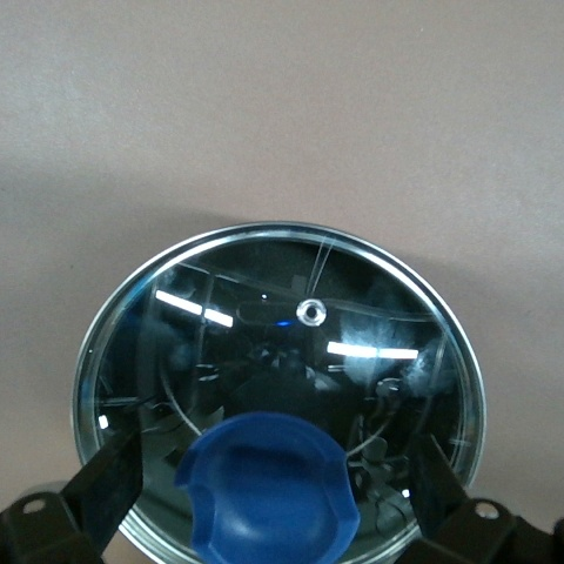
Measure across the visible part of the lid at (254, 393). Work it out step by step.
Real span ≈ 16.5 cm
Opposite edges: (74, 393), (482, 393)
Apparent span = 482 − 74 = 408 px
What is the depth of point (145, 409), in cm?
21.2
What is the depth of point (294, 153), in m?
0.250
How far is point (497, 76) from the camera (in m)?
0.241
